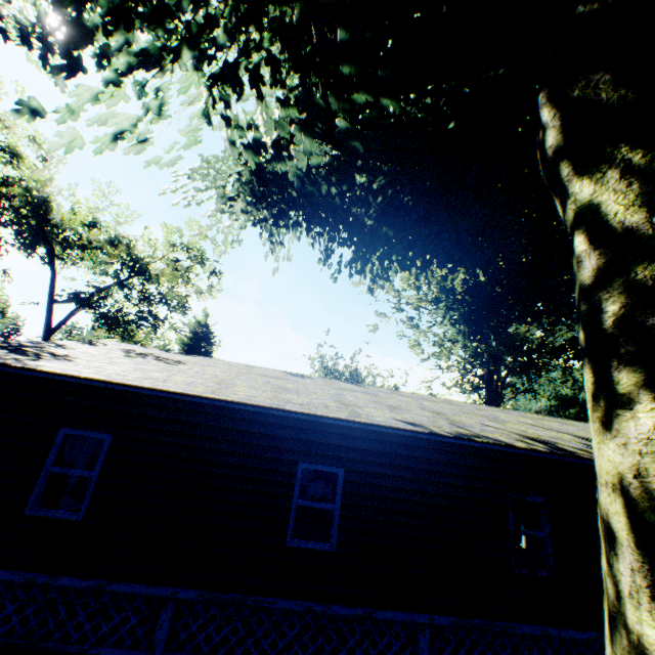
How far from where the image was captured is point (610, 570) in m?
2.24

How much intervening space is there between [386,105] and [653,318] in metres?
5.55

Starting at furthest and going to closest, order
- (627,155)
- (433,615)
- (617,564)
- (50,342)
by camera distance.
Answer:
(50,342), (433,615), (627,155), (617,564)

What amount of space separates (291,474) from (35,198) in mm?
24161

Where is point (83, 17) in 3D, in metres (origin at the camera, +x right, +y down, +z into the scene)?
(-3.05, -3.87, 4.10)

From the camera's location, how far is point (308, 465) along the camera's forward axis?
7293 millimetres

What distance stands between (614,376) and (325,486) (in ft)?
52.8

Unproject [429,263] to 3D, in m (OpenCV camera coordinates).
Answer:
(2.81, -1.76, 9.02)

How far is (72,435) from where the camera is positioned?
10336 millimetres

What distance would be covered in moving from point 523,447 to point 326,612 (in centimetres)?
511

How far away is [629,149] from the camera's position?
2.67m

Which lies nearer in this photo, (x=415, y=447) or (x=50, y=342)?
(x=415, y=447)

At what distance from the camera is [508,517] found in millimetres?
7582

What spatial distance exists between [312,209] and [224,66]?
489 centimetres

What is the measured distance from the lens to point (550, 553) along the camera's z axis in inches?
293

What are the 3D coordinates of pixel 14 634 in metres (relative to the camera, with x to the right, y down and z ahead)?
(-5.69, 5.58, 5.96)

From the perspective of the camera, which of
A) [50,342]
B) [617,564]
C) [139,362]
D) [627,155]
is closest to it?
[617,564]

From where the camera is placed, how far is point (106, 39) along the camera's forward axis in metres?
4.25

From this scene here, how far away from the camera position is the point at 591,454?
7344mm

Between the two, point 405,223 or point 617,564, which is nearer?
point 617,564

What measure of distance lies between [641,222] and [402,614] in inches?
303

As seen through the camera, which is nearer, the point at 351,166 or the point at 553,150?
the point at 553,150

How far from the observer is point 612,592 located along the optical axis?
2205mm
